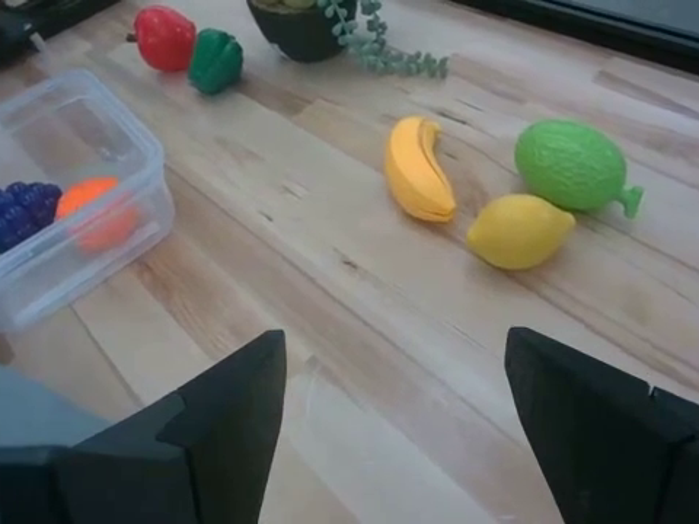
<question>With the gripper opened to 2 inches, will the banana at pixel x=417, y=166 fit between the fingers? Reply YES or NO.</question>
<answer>YES</answer>
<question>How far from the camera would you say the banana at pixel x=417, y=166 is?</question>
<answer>Roughly 12.0 inches from the viewpoint.</answer>
